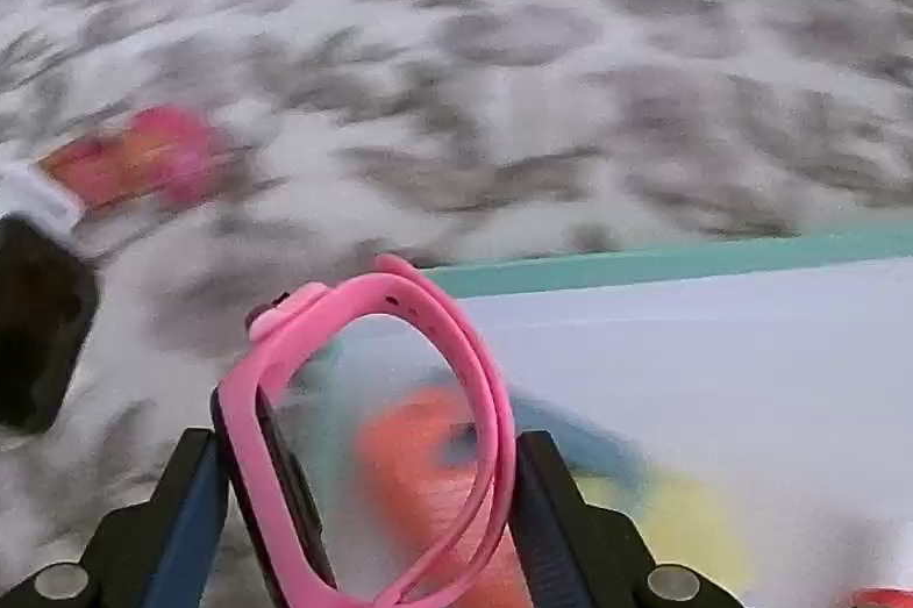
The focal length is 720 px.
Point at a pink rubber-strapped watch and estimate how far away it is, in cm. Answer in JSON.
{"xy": [271, 485], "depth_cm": 11.2}
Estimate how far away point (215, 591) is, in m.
0.192
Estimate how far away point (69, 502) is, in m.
0.215
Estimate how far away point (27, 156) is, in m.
0.319
